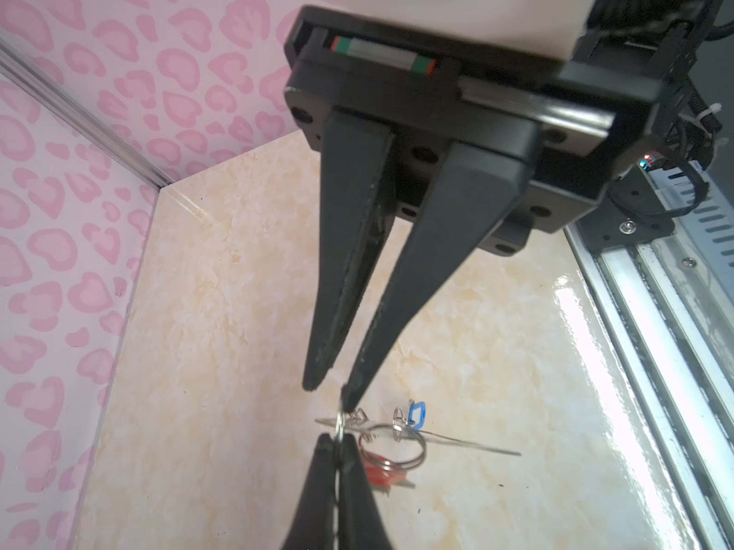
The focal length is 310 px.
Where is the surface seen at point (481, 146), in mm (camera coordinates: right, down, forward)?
(28, -30, 80)

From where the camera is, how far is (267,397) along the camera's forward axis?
1.308 feet

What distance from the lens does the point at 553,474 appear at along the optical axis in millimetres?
293

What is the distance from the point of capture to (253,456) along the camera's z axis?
0.37 metres

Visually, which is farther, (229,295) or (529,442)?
(229,295)

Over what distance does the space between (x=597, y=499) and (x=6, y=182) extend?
0.83 metres

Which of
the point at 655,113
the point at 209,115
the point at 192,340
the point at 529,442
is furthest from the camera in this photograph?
the point at 209,115

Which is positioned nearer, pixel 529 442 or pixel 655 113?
pixel 655 113

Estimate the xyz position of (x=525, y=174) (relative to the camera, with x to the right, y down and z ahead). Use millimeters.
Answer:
(38, -23, 80)

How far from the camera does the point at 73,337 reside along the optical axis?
0.48 metres

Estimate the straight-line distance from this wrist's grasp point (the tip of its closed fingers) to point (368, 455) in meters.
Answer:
0.27

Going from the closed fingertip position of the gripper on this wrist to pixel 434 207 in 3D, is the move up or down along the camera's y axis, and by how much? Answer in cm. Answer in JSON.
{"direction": "up", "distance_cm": 6.7}

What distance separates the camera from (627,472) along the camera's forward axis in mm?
282

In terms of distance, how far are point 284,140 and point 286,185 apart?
109mm

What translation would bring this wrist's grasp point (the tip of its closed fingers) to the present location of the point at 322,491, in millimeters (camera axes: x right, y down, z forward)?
(1, -5, -24)

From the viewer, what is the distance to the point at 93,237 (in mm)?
538

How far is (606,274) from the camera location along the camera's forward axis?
1.145 ft

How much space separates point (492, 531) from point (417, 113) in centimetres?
34.1

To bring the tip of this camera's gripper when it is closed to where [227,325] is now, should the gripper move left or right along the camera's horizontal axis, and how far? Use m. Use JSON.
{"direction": "left", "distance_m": 0.209}

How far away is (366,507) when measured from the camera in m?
0.07

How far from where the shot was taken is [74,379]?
0.47 m

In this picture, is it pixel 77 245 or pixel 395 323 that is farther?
pixel 77 245

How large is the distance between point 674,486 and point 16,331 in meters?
0.78

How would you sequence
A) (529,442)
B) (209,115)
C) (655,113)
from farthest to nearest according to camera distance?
(209,115) > (529,442) > (655,113)

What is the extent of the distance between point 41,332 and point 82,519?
27.1 cm

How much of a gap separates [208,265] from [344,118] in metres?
0.52

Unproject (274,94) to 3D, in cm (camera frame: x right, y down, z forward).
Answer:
(-18.5, -33.4, 59.3)
